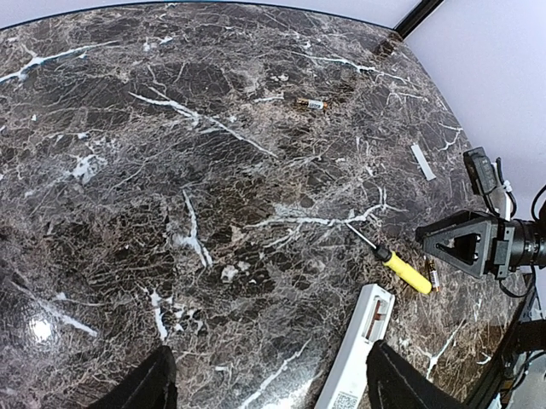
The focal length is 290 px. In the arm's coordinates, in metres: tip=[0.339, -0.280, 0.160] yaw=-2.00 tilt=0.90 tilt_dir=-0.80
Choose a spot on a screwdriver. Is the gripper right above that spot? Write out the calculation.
Screwdriver: at (391, 260)
Spot straight below the gripper: (197, 338)
Gap right in the picture ≈ 0.209 m
Gap up in the picture ≈ 0.076 m
Picture right, in the arm's axes = (cos(yaw), sin(yaw)) = (cos(-2.00), sin(-2.00)) = (-0.416, -0.909)
Picture up, in the arm's axes = (-sin(yaw), cos(yaw)) = (0.909, -0.416)
Move = gap right × picture right + gap up × picture up = 0.209 × (-0.416, -0.909) + 0.076 × (0.909, -0.416) = (-0.018, -0.222) m
Goal = tip + move = (0.339, -0.280) + (-0.018, -0.222) = (0.321, -0.502) m
Length of the move = √((-0.018)² + (-0.222)²) = 0.223 m
Lined up (within 0.02 m)? 0.223 ≥ 0.02, so no
